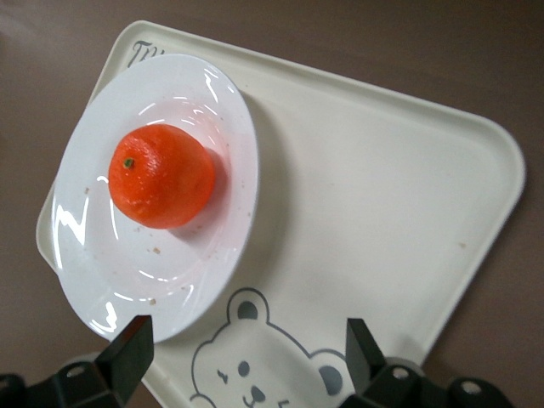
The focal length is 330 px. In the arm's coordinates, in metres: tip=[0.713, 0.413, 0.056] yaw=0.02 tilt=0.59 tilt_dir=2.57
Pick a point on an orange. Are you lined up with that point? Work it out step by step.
Orange: pixel (161, 174)
Spot straight below the gripper: (296, 313)
Offset right in the picture ≈ -0.069 m
Offset up in the picture ≈ 0.089 m
Picture right, in the arm's axes = (cos(yaw), sin(yaw)) = (cos(0.02), sin(0.02)) = (1.000, 0.020)
Picture up, in the arm's axes = (-sin(yaw), cos(yaw)) = (-0.020, 1.000)
Move = offset right × picture right + offset up × picture up = -0.069 × (1.000, 0.020) + 0.089 × (-0.020, 1.000) = (-0.071, 0.088) m
Goal = tip + move = (0.713, 0.413) + (-0.071, 0.088) = (0.642, 0.501) m
Distance to move = √((-0.071)² + 0.088²) = 0.113 m
Lined up (within 0.02 m)? 0.113 ≥ 0.02, so no
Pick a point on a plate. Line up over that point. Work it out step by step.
Plate: pixel (121, 269)
Spot straight below the gripper: (296, 313)
Offset right in the picture ≈ -0.162 m
Offset up in the picture ≈ 0.029 m
Picture right, in the arm's axes = (cos(yaw), sin(yaw)) = (cos(0.02), sin(0.02)) = (1.000, 0.020)
Picture up, in the arm's axes = (-sin(yaw), cos(yaw)) = (-0.020, 1.000)
Move = offset right × picture right + offset up × picture up = -0.162 × (1.000, 0.020) + 0.029 × (-0.020, 1.000) = (-0.163, 0.026) m
Goal = tip + move = (0.713, 0.413) + (-0.163, 0.026) = (0.550, 0.439) m
Distance to move = √((-0.163)² + 0.026²) = 0.165 m
Lined up before moving (within 0.02 m)? 0.165 ≥ 0.02, so no
